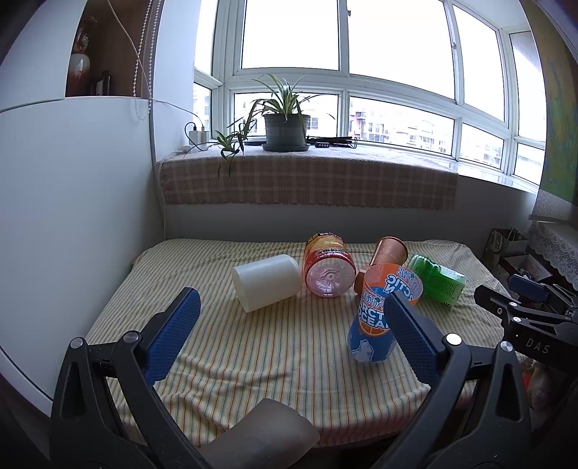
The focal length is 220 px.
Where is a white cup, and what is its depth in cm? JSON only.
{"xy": [263, 282], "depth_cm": 31.5}
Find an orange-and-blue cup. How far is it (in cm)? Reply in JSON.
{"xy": [372, 341], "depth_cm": 21.5}
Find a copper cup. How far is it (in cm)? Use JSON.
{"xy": [390, 249], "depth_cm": 39.1}
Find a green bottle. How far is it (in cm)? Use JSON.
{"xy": [444, 284], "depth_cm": 31.1}
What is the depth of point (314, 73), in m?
1.079
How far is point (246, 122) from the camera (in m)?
0.519
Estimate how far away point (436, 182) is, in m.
0.571
